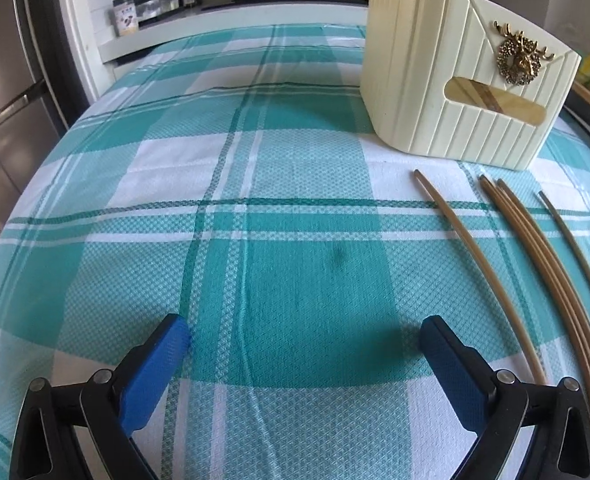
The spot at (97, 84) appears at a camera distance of 450 mm.
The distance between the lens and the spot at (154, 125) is 218 mm.
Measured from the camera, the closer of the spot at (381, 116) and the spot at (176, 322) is the spot at (176, 322).
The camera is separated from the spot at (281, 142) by 189 mm.
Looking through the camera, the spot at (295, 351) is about 106 mm away.
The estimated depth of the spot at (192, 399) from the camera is 93 mm.
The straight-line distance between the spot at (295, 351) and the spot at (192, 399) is 48 mm.
